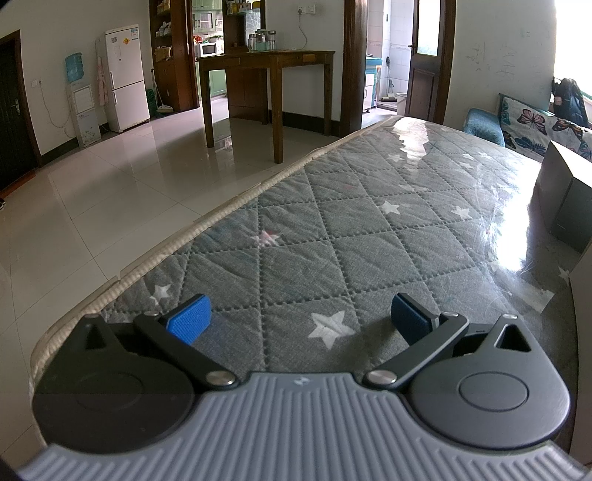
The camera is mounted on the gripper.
**Please determine whether the grey quilted star-print table cover located at 355,229 is closer to the camera than the wooden table located at 278,92. Yes or no?**
Yes

**Please determine whether the tiled floor located at 93,192 is closer to the camera than the point at 507,256. Yes or no?**
No

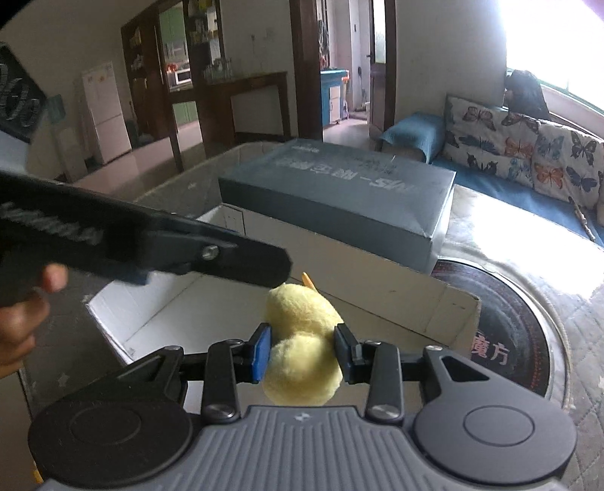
**Please determine whether the point at 428,317 is closer to the camera than the long dark grey flat box located at 340,189. Yes or no?**
Yes

**Please determine whether the point at 259,105 is closer to the camera than the round black disc located at 510,321. Yes or no?**
No

